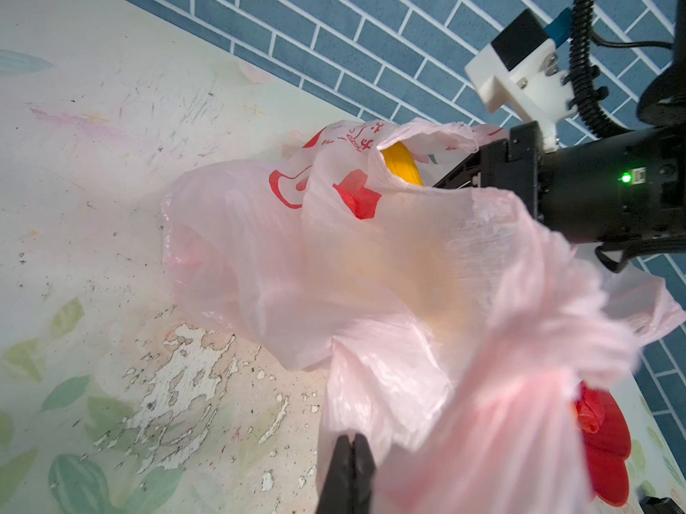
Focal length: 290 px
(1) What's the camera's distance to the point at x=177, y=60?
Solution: about 44.7 cm
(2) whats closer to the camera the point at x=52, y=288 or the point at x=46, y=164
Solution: the point at x=52, y=288
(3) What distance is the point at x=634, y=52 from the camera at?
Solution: about 54.6 cm
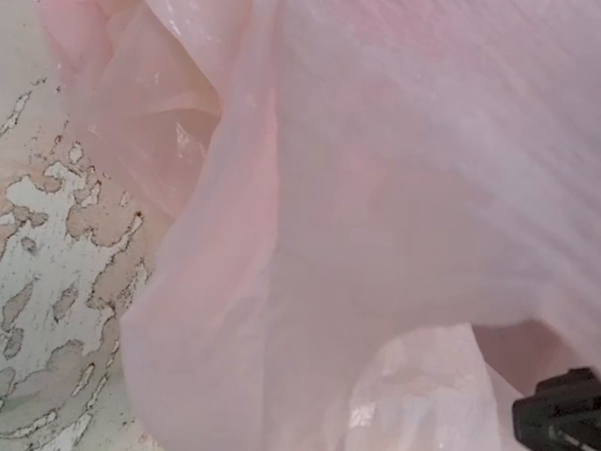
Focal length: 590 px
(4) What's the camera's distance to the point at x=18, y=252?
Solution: about 21.5 cm
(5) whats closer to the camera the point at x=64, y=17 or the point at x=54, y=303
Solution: the point at x=54, y=303
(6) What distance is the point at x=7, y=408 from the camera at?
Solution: about 19.6 cm
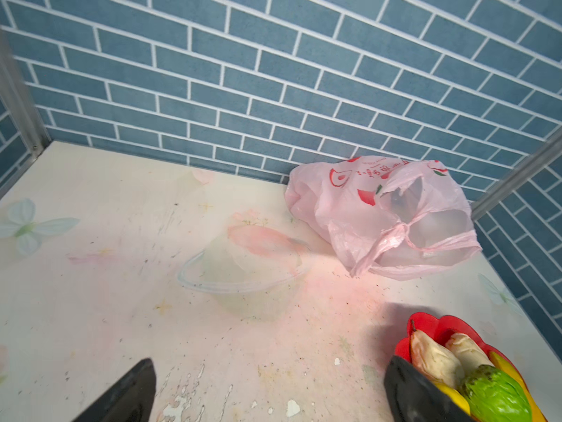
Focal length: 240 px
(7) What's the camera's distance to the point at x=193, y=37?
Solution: about 44.5 cm
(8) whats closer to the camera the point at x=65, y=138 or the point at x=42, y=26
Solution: the point at x=42, y=26
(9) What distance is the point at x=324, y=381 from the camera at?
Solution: about 35.3 cm
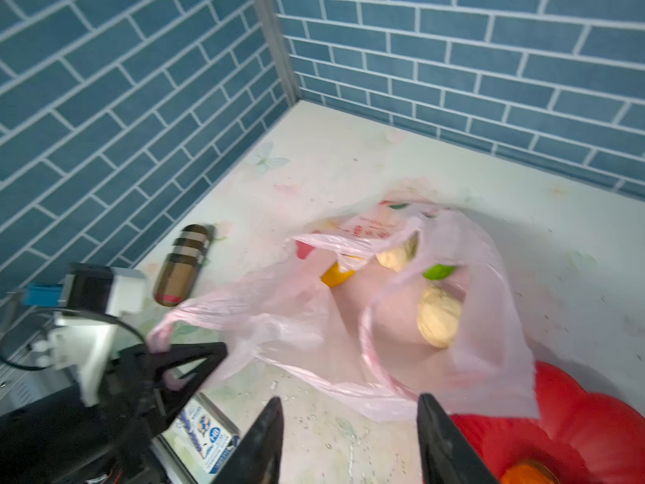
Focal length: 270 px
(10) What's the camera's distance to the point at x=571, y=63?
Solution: about 40.4 cm
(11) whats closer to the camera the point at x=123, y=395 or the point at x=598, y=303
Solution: the point at x=123, y=395
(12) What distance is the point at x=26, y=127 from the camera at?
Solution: about 46.5 cm
